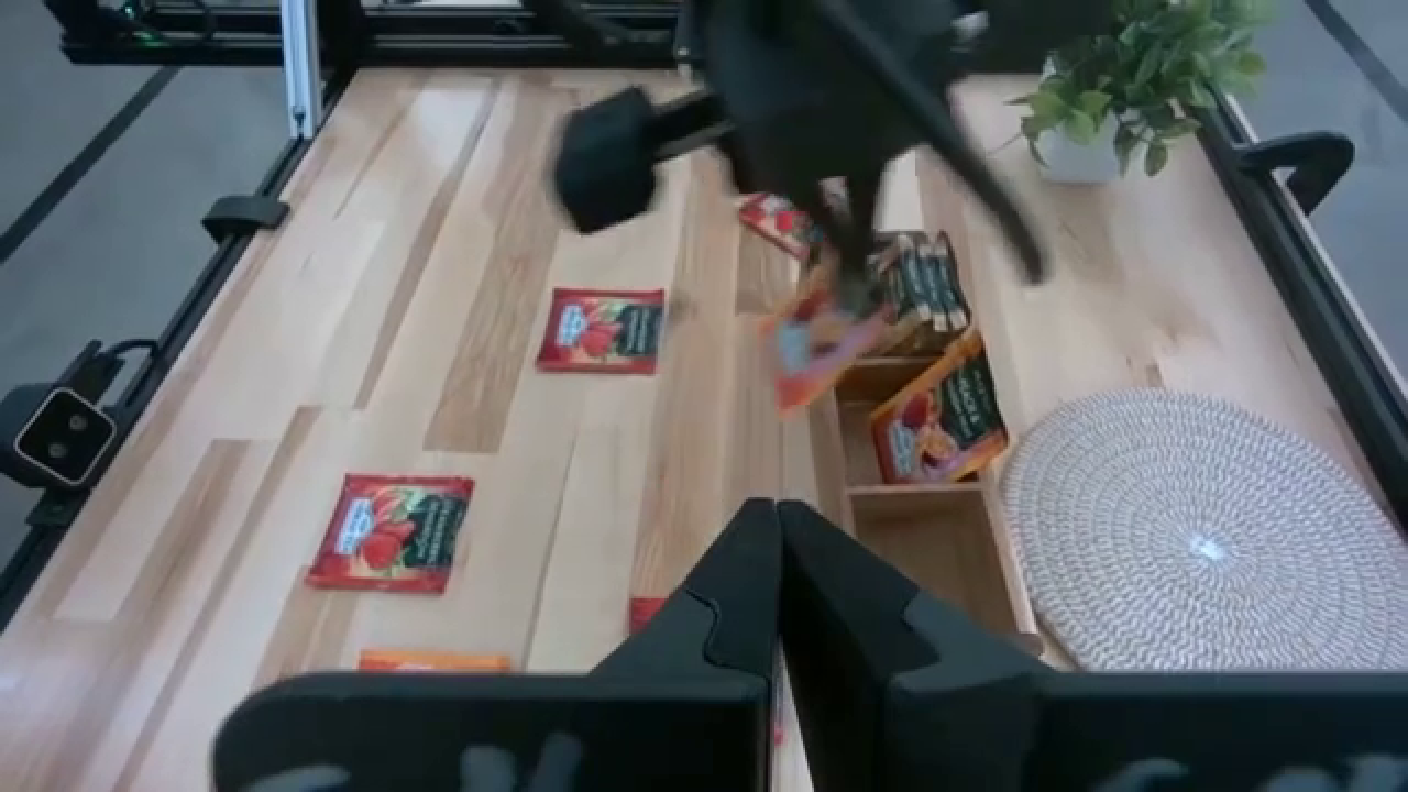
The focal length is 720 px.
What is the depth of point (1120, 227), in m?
0.504
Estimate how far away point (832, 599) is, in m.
0.074
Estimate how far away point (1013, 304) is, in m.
0.467
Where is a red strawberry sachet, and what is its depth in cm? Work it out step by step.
Pixel: (399, 515)
Edges: (329, 529), (456, 536)
Span in pixels = √((456 - 329)² + (536 - 529)²) = 127 px
Actual span ≈ 7.1 cm
Depth = focal length × actual span / span in pixels = 720 × 7.1 / 127 = 40.3 cm
